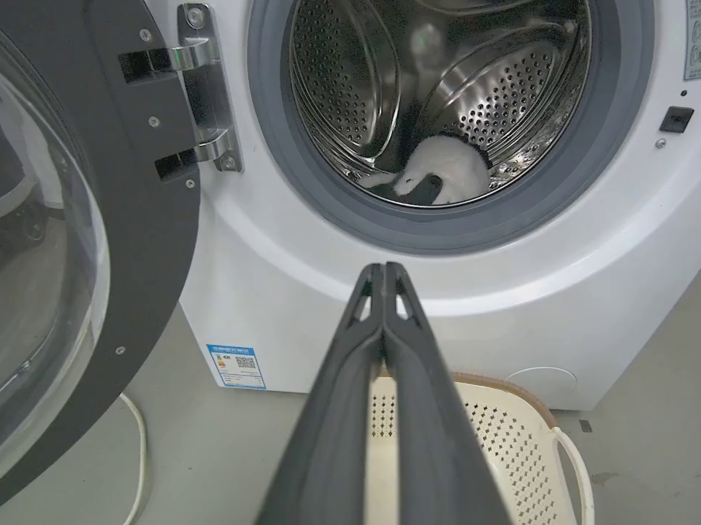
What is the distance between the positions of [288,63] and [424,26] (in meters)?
0.405

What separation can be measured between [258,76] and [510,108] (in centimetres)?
50.9

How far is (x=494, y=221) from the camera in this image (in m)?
0.393

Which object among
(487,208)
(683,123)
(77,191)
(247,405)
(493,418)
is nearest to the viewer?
(77,191)

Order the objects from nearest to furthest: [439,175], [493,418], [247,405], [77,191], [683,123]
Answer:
[77,191] < [683,123] < [493,418] < [439,175] < [247,405]

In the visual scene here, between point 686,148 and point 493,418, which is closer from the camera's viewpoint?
point 686,148

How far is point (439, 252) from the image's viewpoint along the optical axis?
41.8 cm

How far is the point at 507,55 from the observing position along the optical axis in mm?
620

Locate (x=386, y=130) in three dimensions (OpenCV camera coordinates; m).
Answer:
(0.072, -0.263, 0.720)

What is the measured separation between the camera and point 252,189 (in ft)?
1.348

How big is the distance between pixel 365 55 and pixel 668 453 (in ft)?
2.786

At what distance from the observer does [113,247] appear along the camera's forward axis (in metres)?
0.307

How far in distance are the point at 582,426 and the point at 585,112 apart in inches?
19.92

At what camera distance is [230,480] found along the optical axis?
20.91 inches

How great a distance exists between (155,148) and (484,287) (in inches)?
14.31

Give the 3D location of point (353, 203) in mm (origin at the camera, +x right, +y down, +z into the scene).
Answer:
(5, -70, 435)

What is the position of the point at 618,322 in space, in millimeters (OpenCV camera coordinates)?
(340, 76, 416)

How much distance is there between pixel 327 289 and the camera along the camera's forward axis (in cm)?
46.0

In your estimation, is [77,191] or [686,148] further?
[686,148]

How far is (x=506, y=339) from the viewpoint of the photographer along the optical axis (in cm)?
45.6

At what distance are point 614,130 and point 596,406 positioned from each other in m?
0.504

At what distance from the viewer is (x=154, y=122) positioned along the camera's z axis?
11.87 inches

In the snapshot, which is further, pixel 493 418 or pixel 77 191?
pixel 493 418
